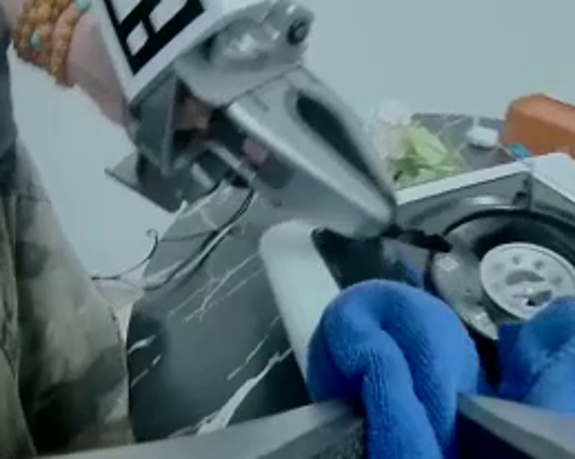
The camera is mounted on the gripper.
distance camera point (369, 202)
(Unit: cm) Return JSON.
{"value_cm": 17.5}
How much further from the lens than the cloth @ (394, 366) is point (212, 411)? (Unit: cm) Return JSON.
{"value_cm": 14.4}
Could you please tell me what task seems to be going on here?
Handling blue cloths at a portable stove, perhaps to clean it
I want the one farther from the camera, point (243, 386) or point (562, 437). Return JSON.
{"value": "point (243, 386)"}
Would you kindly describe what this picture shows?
A hand-held gripper with a black-and-white marker reaches over a dark marbled round table beside what looks like a portable stove, with bunched blue cloth in the foreground, a person in camouflage-patterned clothing on the left, and a pale green item and an orange object in the background.
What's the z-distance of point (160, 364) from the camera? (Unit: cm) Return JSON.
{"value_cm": 27.6}
